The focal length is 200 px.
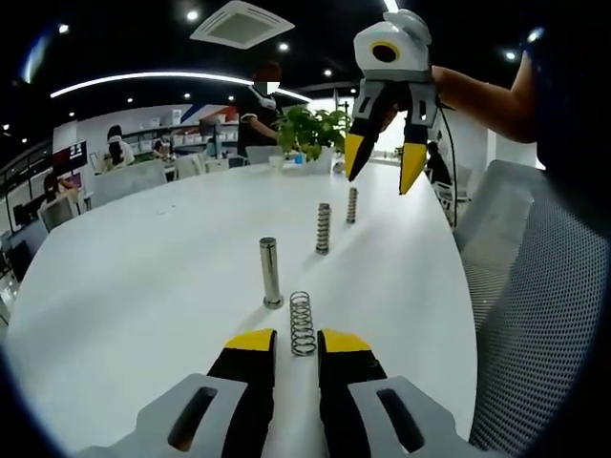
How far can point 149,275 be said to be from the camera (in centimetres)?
18.5

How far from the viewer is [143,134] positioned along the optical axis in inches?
120.03

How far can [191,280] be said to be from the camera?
186 millimetres

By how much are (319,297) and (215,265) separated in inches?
4.82

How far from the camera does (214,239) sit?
0.274 metres

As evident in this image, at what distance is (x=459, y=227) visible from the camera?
0.949 feet

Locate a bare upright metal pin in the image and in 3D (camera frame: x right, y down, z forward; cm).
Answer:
(268, 273), at (-2.5, 2.6, 14.3)

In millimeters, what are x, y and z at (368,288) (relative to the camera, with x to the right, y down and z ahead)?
(63, 49, 181)

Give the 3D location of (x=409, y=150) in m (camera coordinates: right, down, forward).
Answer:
(0.092, -0.076, 0.147)

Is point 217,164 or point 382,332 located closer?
point 382,332

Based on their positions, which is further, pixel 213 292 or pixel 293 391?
pixel 213 292

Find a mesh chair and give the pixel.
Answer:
(535,286)

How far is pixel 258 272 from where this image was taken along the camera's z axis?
0.204 meters

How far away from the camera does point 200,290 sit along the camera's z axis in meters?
0.172

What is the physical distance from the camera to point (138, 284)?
6.56 inches

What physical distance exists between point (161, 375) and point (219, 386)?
8.6cm

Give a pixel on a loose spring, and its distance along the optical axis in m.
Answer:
(301, 322), 0.143 m

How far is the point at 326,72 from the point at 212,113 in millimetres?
3080

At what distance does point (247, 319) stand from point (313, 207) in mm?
304

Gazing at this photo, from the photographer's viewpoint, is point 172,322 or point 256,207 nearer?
point 172,322
